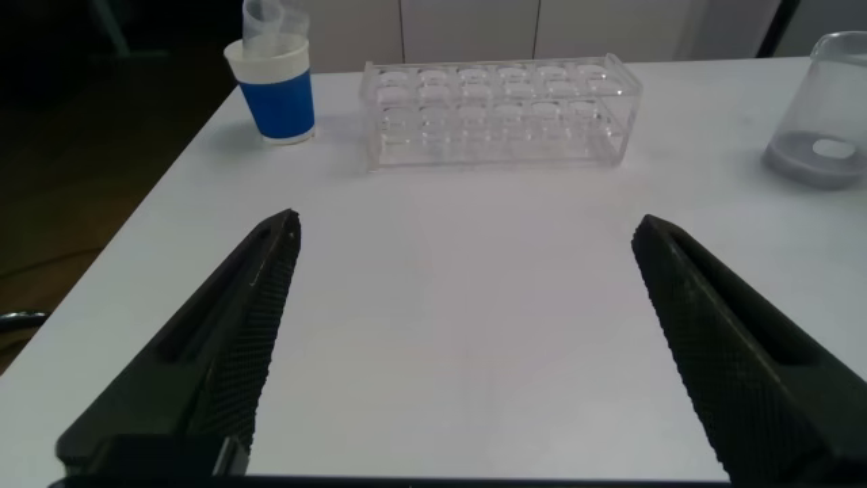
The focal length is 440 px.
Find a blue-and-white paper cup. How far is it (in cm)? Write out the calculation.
Position in the image: (272, 79)
Opposite edges: (245, 93), (311, 88)
Size in pixels = √((311 − 245)² + (93 − 88)²) = 66 px
Real size ≈ 6.2 cm
Depth = focal length × real size / size in pixels = 440 × 6.2 / 66 = 41.3 cm
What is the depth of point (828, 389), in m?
0.067
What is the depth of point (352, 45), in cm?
125.8
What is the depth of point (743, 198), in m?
0.359
